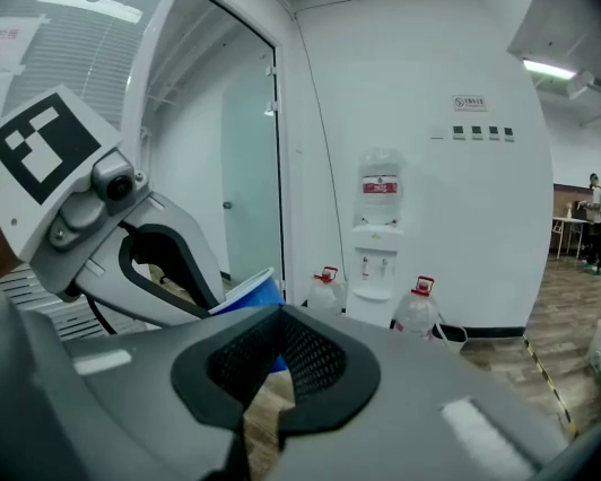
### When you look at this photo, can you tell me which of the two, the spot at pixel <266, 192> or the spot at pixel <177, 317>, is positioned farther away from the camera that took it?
spot at pixel <266, 192>

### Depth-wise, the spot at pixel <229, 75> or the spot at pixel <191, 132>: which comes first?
spot at pixel <229, 75>

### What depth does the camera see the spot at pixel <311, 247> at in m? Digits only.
1.48

